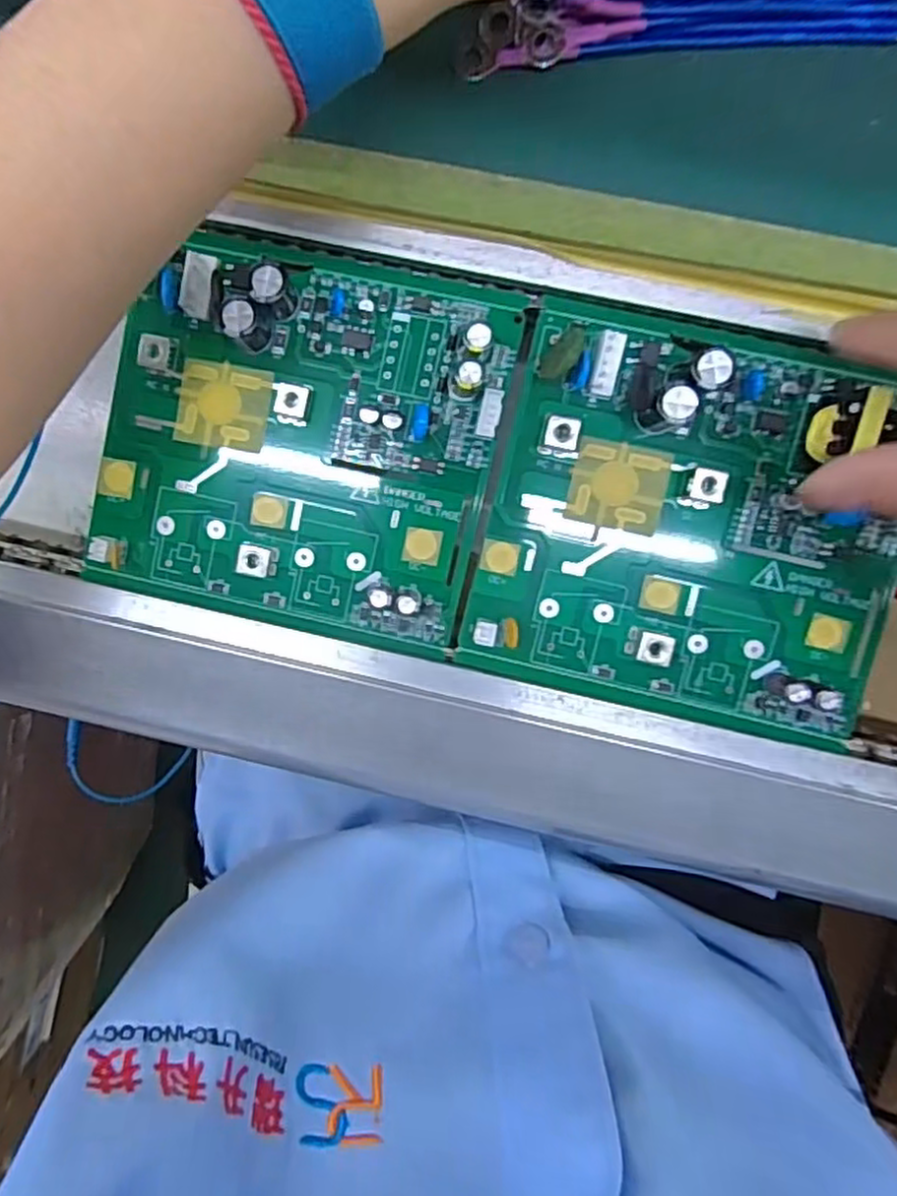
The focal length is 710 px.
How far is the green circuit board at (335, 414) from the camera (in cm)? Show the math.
Opposite edges: (113, 386), (490, 468)
Physical size ~ 12.9 cm
Size in pixels = sqrt((490 - 113)**2 + (468 - 386)**2) = 386 px
Distance from the camera = focal length * physical size / size in pixels = 710 * 12.9 / 386 = 23.7 cm
